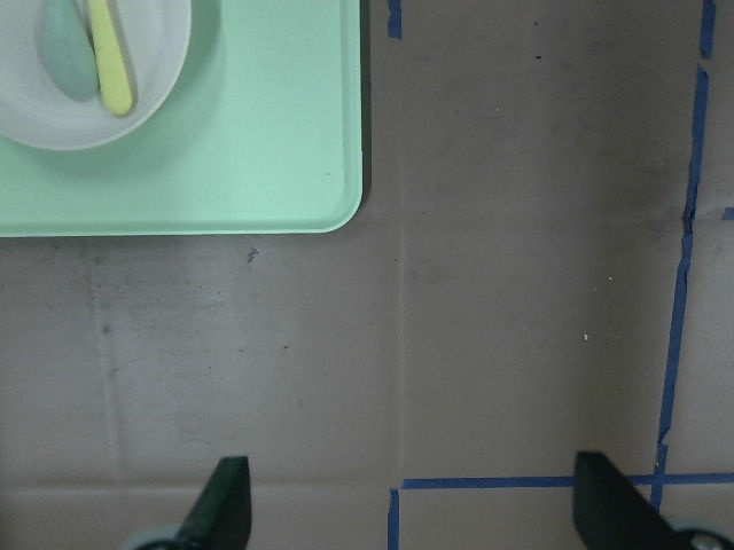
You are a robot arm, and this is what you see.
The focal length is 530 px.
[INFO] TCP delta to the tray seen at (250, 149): left by 11 centimeters, up by 13 centimeters, forward by 26 centimeters
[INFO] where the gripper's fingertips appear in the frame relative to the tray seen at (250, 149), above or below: below
